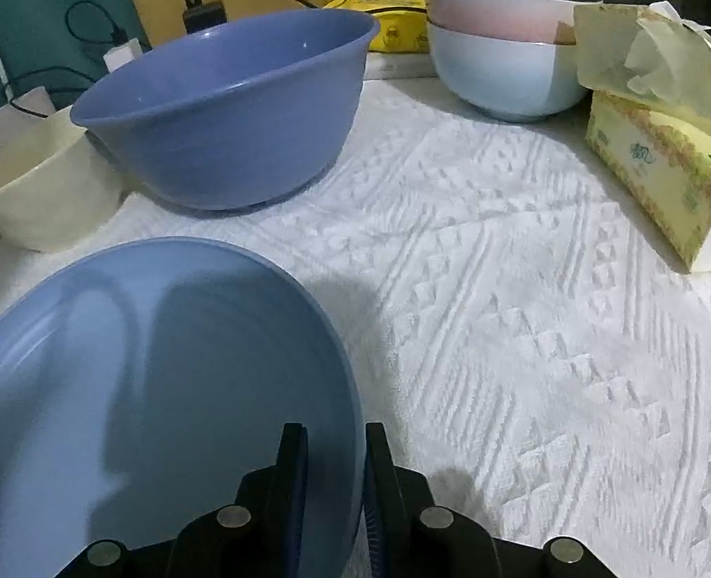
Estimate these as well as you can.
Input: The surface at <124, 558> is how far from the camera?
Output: About 0.059 meters.
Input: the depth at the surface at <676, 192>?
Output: The camera is 0.155 meters from the surface at <676, 192>.
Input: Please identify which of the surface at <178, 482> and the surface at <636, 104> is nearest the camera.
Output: It's the surface at <178, 482>.
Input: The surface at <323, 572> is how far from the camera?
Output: Close to 0.088 meters.
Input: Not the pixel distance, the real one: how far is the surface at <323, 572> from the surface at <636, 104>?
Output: That's roughly 0.244 meters.
